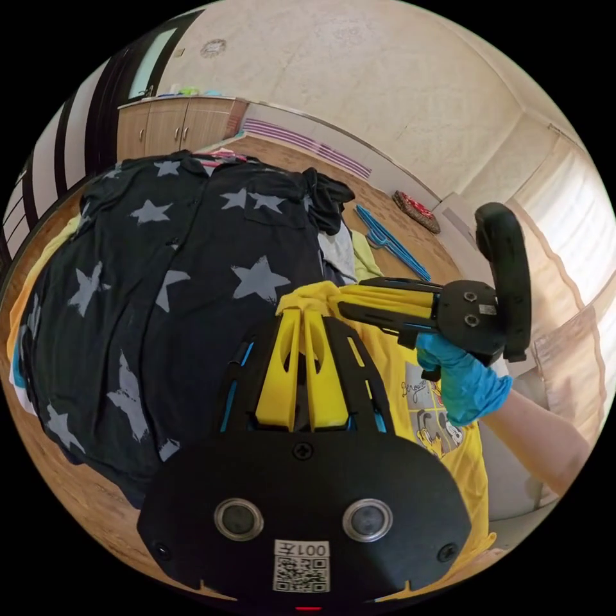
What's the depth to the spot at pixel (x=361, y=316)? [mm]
150 mm.
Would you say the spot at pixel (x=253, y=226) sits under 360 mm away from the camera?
Yep.
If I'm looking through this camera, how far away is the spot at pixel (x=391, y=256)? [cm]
69.5 cm.
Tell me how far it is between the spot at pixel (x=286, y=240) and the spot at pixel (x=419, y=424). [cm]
40.1 cm.
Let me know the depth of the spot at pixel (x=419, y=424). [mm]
249 mm.
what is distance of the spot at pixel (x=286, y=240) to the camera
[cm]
29.2 cm.
